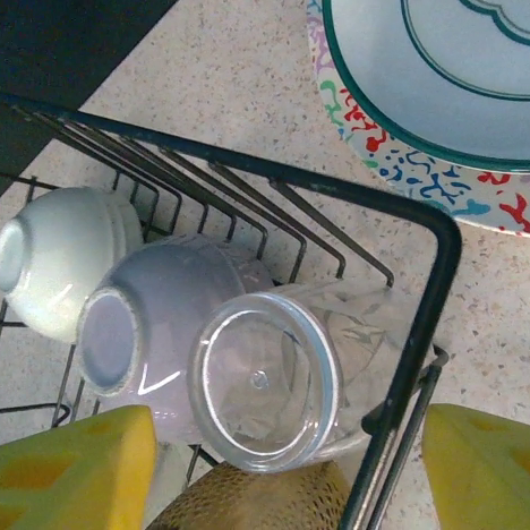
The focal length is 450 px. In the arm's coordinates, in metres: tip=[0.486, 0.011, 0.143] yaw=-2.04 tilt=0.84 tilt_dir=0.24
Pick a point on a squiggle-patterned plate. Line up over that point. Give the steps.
Squiggle-patterned plate: pixel (462, 202)
Going straight down, the gripper lands at: (459, 371)
Offset right in the image ≈ 0.012 m
Offset up in the image ≈ 0.071 m
Image right, in the arm's axes = (cos(yaw), sin(yaw)) = (cos(-2.04), sin(-2.04)) = (-0.452, -0.892)
Image up, in the arm's axes = (-sin(yaw), cos(yaw)) = (0.892, -0.452)
Move = offset right · image right + offset up · image up = 0.012 · (-0.452, -0.892) + 0.071 · (0.892, -0.452) = (0.058, -0.043) m
Target = tip + move = (0.486, 0.011) + (0.058, -0.043) = (0.544, -0.032) m
Distance to move = √(0.058² + (-0.043)²) = 0.072 m
Already lined up (within 0.02 m)? 0.072 ≥ 0.02, so no
